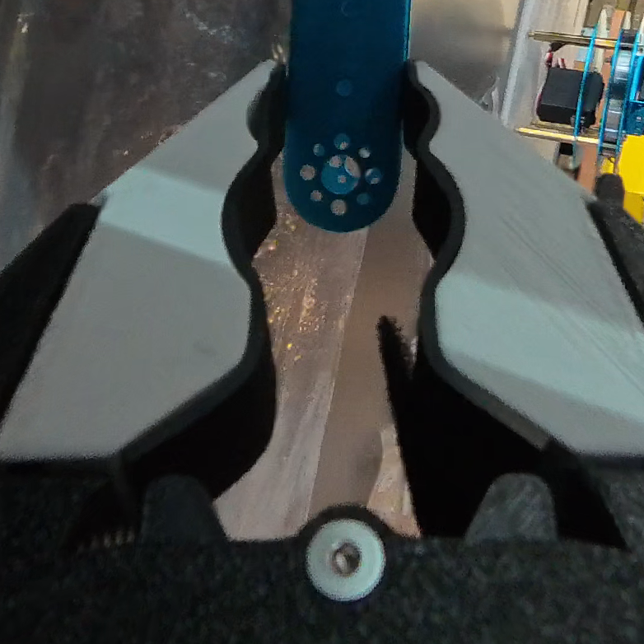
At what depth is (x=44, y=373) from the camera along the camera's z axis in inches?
3.00

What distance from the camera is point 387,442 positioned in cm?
38.2

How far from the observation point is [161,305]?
0.267 feet

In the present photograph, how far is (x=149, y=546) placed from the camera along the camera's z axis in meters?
0.060

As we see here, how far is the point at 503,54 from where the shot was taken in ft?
1.331

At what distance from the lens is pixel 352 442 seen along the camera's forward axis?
334mm
